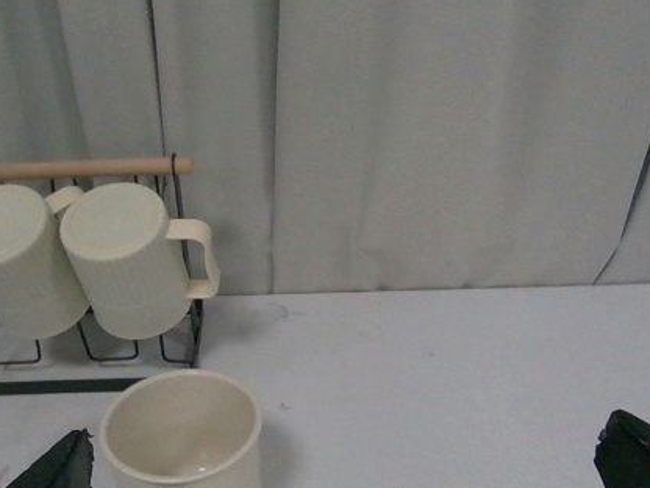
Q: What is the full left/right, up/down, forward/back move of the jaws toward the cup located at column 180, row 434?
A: 6.9 centimeters to the left, 22.4 centimeters down and 24.2 centimeters forward from the fingertips.
